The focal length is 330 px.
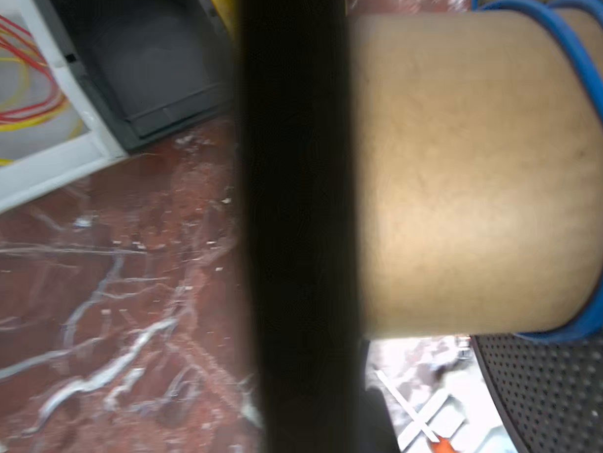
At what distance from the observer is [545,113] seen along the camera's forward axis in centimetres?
6.0

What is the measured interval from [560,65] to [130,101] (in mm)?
374

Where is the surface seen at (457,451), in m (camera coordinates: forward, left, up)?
(0.336, -0.167, -0.224)

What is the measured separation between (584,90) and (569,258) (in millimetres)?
34

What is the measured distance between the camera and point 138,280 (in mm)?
338

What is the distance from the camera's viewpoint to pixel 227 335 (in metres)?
0.339

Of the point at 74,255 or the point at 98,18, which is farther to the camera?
the point at 98,18

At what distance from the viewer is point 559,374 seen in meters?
0.087

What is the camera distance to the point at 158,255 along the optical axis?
0.342 m

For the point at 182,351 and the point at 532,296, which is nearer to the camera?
the point at 532,296

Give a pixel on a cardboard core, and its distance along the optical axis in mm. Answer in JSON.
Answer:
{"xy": [476, 167], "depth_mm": 62}

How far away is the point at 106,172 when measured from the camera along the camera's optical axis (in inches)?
13.70

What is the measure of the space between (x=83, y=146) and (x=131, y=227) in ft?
0.247

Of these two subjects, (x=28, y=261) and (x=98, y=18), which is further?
(x=98, y=18)

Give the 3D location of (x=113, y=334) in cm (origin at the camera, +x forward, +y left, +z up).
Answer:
(33.0, 16.1, -8.9)

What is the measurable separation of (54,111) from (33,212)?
0.281ft

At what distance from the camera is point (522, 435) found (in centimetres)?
10.7

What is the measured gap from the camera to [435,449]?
1.082 ft
